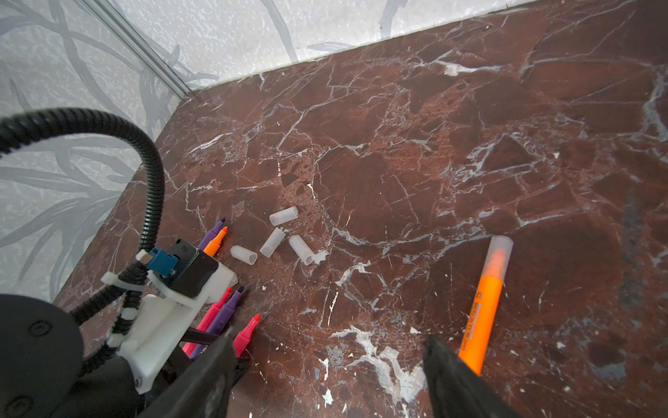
<question>For the purple pen at (221, 319), the stationary target, which direction must the translucent pen cap at (495, 267) be moved horizontally in the image?
a: right b: left</question>
<answer>b</answer>
<question>Would moving the gripper left take it toward the orange pen at (488, 293)?
a: Yes b: No</question>
<answer>b</answer>
<question>When the orange pen at (488, 293) is the comparison point, does the purple pen at (221, 319) sit farther from the camera or closer to it?
a: farther b: closer</question>
<answer>a</answer>
